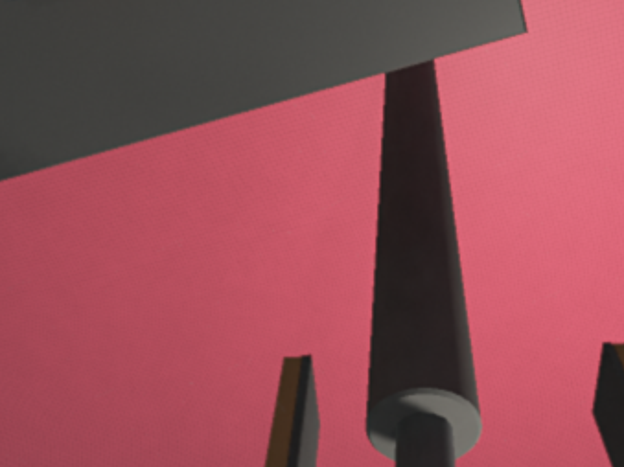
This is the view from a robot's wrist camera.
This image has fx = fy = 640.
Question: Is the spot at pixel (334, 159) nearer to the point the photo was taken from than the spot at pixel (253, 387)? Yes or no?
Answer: Yes.

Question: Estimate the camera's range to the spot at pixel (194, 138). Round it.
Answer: 1.3 m.

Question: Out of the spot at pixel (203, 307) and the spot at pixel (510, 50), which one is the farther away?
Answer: The spot at pixel (203, 307).

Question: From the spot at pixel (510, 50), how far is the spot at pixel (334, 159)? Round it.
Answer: 0.4 m.

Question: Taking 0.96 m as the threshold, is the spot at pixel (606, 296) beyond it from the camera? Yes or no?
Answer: Yes.

